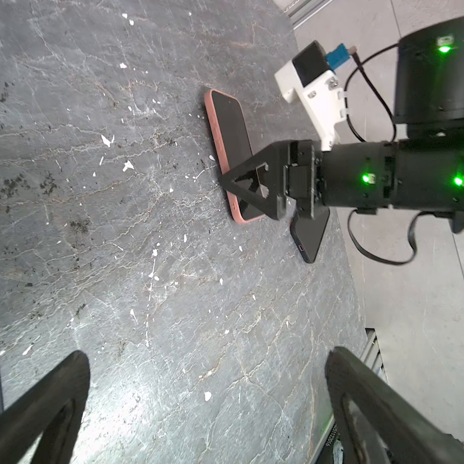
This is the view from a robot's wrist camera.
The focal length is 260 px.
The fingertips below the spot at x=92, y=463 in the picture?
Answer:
No.
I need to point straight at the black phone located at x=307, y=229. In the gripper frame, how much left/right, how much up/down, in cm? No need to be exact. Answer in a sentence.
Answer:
Move the gripper 16 cm to the right and 12 cm down.
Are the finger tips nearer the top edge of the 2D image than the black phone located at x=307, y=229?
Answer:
No.
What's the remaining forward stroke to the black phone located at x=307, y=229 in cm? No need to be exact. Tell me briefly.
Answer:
Estimated 31 cm.
